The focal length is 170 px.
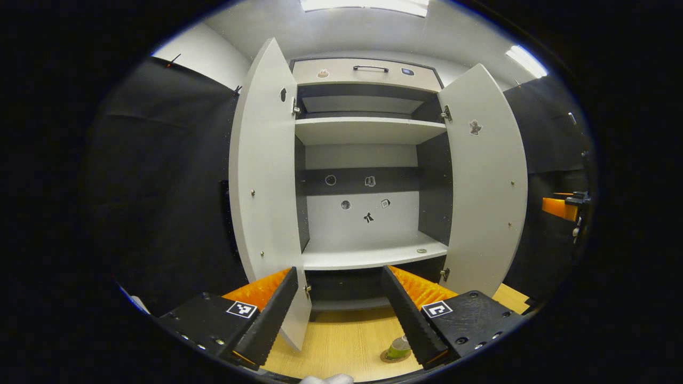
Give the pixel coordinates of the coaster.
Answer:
(388, 357)

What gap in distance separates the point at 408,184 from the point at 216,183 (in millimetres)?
993

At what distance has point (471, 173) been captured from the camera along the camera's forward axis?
35.3cm

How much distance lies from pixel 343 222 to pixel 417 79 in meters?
0.669

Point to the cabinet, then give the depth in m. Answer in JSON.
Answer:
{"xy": [367, 160], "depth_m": 0.674}

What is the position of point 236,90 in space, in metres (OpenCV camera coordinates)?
(-0.717, -0.785, 0.753)

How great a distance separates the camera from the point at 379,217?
703mm

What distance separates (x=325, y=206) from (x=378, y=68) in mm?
602

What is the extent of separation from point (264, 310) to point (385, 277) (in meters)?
0.105

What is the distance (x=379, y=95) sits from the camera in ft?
1.579

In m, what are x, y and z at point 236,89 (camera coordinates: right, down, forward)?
(-0.717, -0.793, 0.756)

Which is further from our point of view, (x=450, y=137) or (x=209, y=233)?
(x=209, y=233)

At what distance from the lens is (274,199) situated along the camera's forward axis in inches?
10.86

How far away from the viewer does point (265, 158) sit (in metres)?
0.242

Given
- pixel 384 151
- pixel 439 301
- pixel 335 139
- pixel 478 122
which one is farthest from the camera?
pixel 384 151

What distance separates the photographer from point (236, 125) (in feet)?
0.524

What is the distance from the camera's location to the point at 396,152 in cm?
67.9

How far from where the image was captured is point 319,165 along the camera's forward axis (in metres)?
0.660

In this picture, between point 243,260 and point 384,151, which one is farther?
point 384,151

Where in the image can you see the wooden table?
[341,341]
